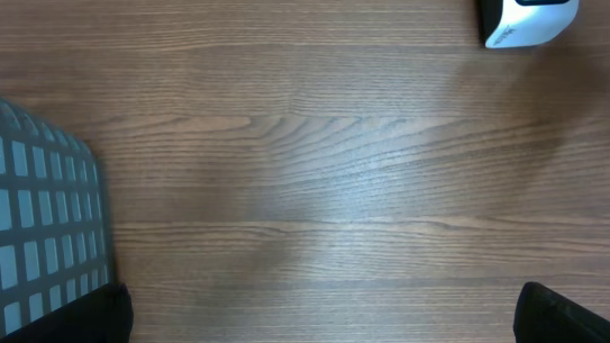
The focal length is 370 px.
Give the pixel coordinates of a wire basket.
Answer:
[24,240]

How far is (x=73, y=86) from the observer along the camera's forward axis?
0.431 meters

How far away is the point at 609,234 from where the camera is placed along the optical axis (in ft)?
1.435

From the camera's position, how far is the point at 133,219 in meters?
0.421

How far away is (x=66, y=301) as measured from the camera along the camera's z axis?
0.946ft

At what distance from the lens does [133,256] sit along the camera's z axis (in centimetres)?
41.8

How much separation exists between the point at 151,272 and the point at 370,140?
295 mm

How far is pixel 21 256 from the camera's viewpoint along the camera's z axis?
0.242 m

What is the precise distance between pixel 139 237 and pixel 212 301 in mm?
110

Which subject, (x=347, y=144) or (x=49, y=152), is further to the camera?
(x=347, y=144)

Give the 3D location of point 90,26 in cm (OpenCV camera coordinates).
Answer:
(-25.3, -17.1, 43.7)

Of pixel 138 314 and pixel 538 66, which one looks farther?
pixel 538 66

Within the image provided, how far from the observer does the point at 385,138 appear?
17.23 inches

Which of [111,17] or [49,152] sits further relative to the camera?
[111,17]

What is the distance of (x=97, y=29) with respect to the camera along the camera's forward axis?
43.7 cm

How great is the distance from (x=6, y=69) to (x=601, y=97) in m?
0.726

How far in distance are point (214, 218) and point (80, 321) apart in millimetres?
352

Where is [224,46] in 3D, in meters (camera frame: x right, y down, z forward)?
(-0.096, -0.149, 0.440)
